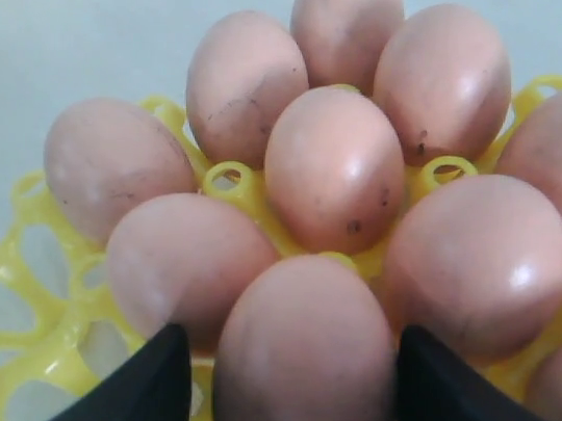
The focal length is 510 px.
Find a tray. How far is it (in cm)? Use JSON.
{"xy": [29, 260], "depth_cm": 20.6}
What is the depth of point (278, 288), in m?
0.105
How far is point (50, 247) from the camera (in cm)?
20.8
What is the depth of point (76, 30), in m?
0.288
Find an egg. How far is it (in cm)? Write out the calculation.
Location: (306, 400)
Edges: (213, 377), (394, 377)
Apparent size = 394 - 213 = 181 px
Real size: about 3.6 cm
Depth = focal length * real size / apparent size = 510 * 3.6 / 181 = 10.1 cm
